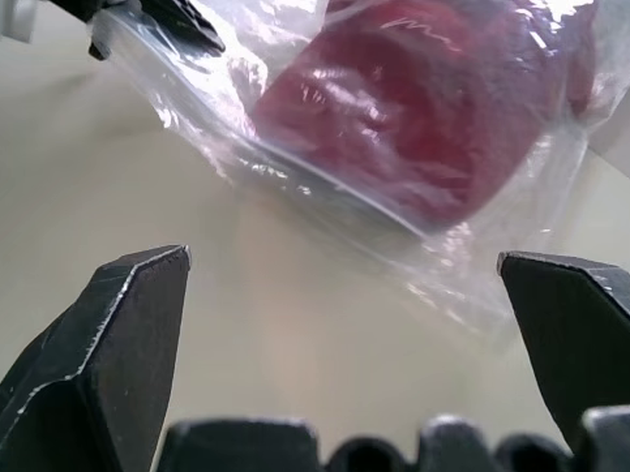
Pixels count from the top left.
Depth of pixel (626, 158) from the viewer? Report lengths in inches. 10.1 inches
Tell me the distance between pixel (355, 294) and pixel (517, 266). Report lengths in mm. 122 millimetres
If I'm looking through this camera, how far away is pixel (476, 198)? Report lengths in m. 0.222 metres
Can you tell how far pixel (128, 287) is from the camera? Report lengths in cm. 7.2 centimetres
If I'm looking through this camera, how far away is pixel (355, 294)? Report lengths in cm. 21.4 centimetres
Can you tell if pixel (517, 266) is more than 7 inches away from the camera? No
